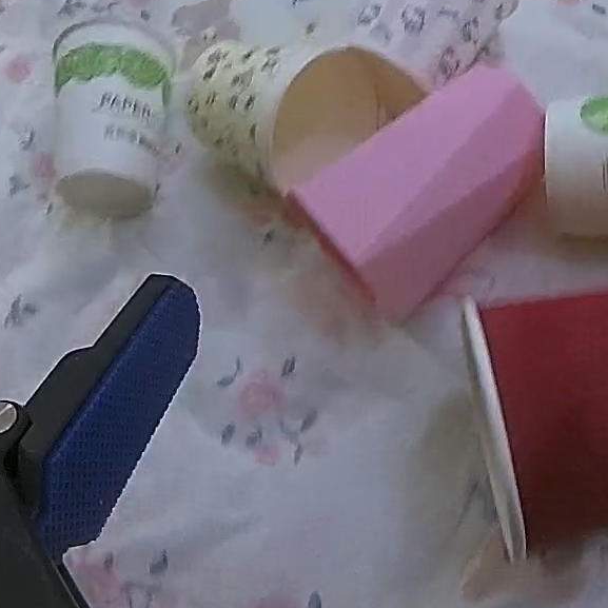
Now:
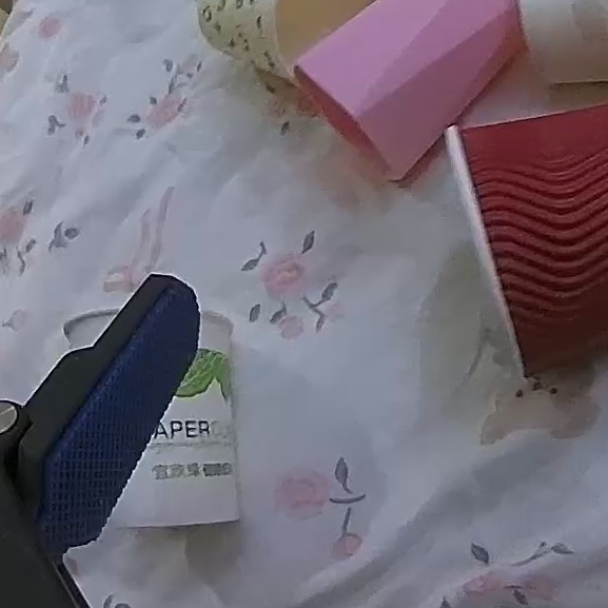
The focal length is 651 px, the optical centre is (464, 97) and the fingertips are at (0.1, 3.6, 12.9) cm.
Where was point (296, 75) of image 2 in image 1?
[290, 198]
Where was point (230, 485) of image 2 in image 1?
[195, 607]
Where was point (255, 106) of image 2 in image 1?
[235, 207]
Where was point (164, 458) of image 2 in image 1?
[126, 574]
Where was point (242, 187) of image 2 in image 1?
[218, 293]
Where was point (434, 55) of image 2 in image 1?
[448, 201]
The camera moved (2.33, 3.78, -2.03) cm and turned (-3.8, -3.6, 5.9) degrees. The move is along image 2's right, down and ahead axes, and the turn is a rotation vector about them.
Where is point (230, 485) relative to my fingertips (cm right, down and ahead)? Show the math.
Match in image 1: (195, 607)
Lens distortion: too large to triangulate
Estimated depth ≈ 21.4 cm
Right of the camera ≈ -9.3 cm
Down from the camera ≈ 15.5 cm
Offset = (right, down, depth) - fingertips = (-9.3, 15.5, 21.4) - (0.1, 3.6, 12.9) = (-9.4, 11.9, 8.5) cm
If I closed now, would that point be between the fingertips? no
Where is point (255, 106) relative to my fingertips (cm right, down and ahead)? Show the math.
Match in image 1: (235, 207)
Lens distortion: too large to triangulate
Estimated depth ≈ 32.4 cm
Right of the camera ≈ -10.8 cm
Down from the camera ≈ 0.5 cm
Offset = (right, down, depth) - fingertips = (-10.8, 0.5, 32.4) - (0.1, 3.6, 12.9) = (-10.9, -3.1, 19.5) cm
If I closed now, would that point be between the fingertips? no
